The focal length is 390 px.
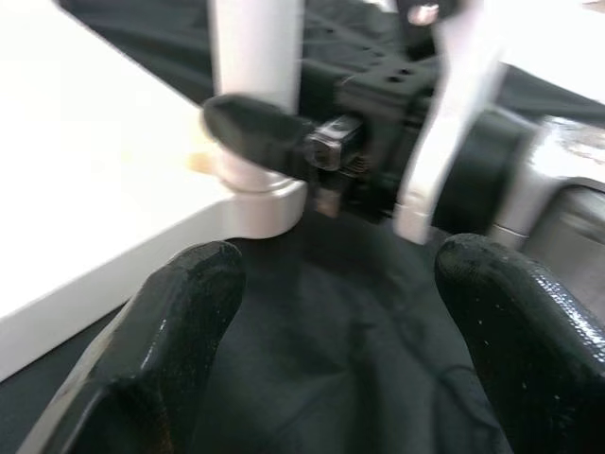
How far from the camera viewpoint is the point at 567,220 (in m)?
0.10

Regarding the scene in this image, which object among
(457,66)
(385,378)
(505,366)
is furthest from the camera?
(385,378)

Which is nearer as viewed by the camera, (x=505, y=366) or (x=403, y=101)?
(x=505, y=366)

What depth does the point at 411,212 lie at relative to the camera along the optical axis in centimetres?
11.9

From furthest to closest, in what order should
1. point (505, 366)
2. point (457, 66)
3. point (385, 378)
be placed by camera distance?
1. point (385, 378)
2. point (457, 66)
3. point (505, 366)

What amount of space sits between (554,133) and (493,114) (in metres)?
0.02

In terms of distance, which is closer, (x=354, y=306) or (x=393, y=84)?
(x=393, y=84)

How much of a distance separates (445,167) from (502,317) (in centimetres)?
5.4

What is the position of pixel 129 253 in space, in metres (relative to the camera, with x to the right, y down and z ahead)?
(-0.071, 0.011, 0.154)

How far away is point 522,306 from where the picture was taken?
0.216ft

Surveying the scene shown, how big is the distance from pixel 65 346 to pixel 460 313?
146 mm

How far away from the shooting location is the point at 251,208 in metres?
0.19

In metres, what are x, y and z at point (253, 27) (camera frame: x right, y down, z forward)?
(-0.020, -0.075, 0.144)

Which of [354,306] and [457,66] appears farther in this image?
[354,306]

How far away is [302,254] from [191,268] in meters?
0.13

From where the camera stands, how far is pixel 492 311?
7.4 centimetres

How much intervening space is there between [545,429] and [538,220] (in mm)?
65

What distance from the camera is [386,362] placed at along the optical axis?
162mm

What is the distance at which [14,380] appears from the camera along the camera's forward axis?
0.461 feet

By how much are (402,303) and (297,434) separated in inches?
3.00

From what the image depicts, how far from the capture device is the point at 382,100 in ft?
0.41

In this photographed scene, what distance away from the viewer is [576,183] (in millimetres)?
101

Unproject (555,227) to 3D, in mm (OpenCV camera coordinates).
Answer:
(69, 0, 106)
